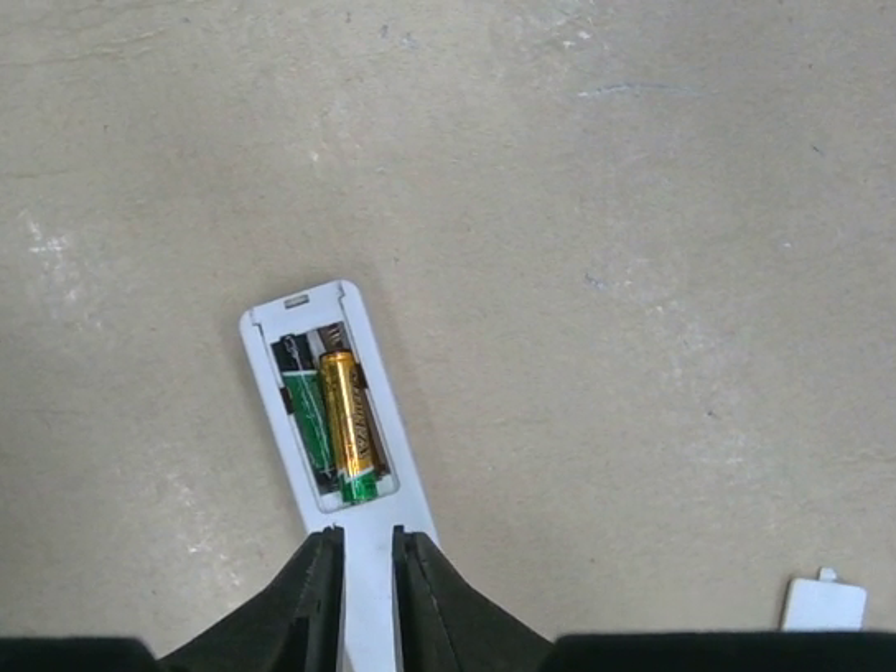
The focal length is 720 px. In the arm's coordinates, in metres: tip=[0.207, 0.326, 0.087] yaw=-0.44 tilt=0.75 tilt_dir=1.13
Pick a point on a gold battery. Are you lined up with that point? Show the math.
Gold battery: at (343, 396)
Spot straight below the gripper: (371, 488)
Offset right in the image ≈ -0.008 m
Offset up in the image ≈ 0.026 m
Image right, in the arm's axes = (cos(yaw), sin(yaw)) = (cos(-0.44), sin(-0.44)) = (0.905, -0.426)
Image up, in the arm's axes = (-sin(yaw), cos(yaw)) = (0.426, 0.905)
Move = offset right * image right + offset up * image up = -0.008 * (0.905, -0.426) + 0.026 * (0.426, 0.905) = (0.004, 0.027) m
New position = tip + move = (0.207, 0.326) + (0.004, 0.027) = (0.211, 0.353) m
Distance to move = sqrt(0.004^2 + 0.027^2) = 0.027 m
Lined up (within 0.02 m)? 0.027 >= 0.02, so no
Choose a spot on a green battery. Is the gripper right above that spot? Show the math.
Green battery: at (290, 350)
Spot straight below the gripper: (371, 488)
Offset right in the image ≈ -0.023 m
Offset up in the image ≈ 0.039 m
Image right, in the arm's axes = (cos(yaw), sin(yaw)) = (cos(-0.44), sin(-0.44)) = (0.905, -0.426)
Image up, in the arm's axes = (-sin(yaw), cos(yaw)) = (0.426, 0.905)
Move = offset right * image right + offset up * image up = -0.023 * (0.905, -0.426) + 0.039 * (0.426, 0.905) = (-0.004, 0.045) m
New position = tip + move = (0.207, 0.326) + (-0.004, 0.045) = (0.203, 0.371) m
Distance to move = sqrt((-0.004)^2 + 0.045^2) = 0.045 m
Lined up (within 0.02 m)? 0.045 >= 0.02, so no
